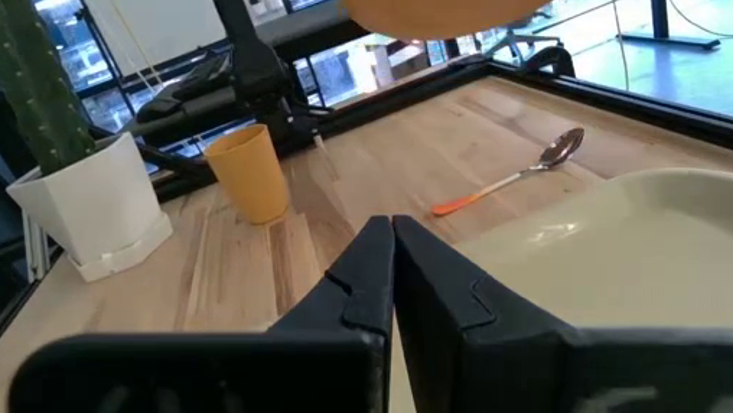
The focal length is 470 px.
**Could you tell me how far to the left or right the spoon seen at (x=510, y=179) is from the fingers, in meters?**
right: 0.147 meters

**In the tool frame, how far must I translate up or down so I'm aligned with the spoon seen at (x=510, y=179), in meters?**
down: 0.134 meters

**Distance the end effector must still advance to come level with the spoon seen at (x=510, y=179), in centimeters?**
around 33.5 centimeters

